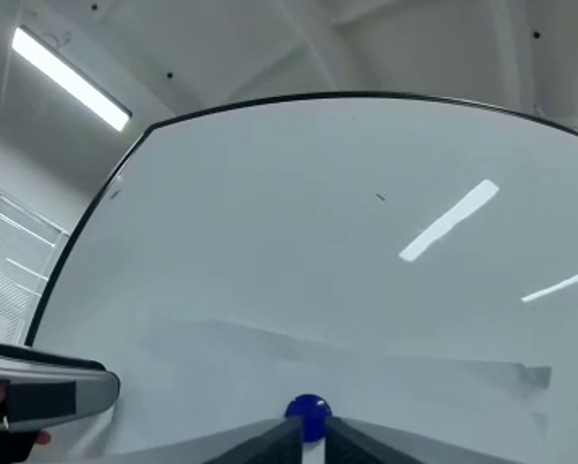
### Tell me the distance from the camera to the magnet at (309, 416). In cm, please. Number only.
12

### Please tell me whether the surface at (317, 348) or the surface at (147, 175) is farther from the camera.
surface at (147, 175)

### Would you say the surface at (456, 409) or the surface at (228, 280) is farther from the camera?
surface at (228, 280)

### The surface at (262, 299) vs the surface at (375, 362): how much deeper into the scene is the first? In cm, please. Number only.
5

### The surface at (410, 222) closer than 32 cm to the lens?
yes

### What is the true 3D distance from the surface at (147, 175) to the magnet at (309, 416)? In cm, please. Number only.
39

